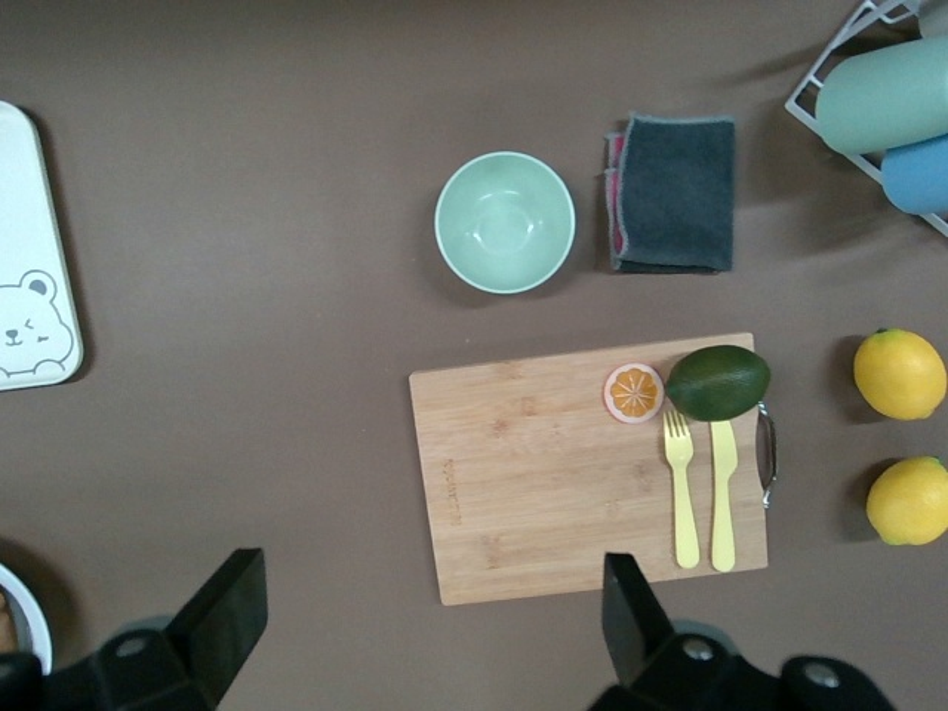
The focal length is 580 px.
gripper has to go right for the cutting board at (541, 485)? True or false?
true
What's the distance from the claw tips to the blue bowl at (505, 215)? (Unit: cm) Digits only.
41.7
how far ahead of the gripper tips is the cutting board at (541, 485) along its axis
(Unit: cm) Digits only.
38.5
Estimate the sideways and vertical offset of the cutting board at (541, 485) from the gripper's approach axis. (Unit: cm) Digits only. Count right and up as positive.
[7.6, -11.0]
